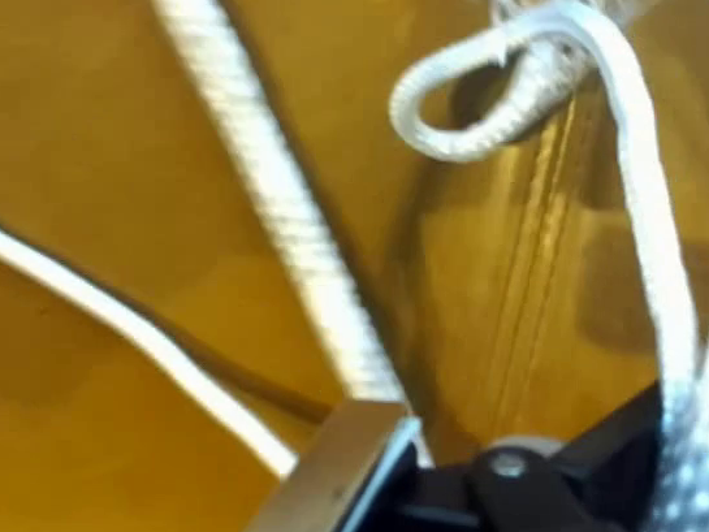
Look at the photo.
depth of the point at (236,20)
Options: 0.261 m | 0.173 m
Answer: 0.261 m
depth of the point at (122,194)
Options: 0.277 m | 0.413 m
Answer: 0.277 m
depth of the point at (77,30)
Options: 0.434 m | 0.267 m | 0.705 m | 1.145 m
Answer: 0.267 m
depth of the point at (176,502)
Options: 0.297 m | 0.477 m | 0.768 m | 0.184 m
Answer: 0.297 m
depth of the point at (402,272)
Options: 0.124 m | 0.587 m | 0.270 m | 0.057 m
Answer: 0.270 m
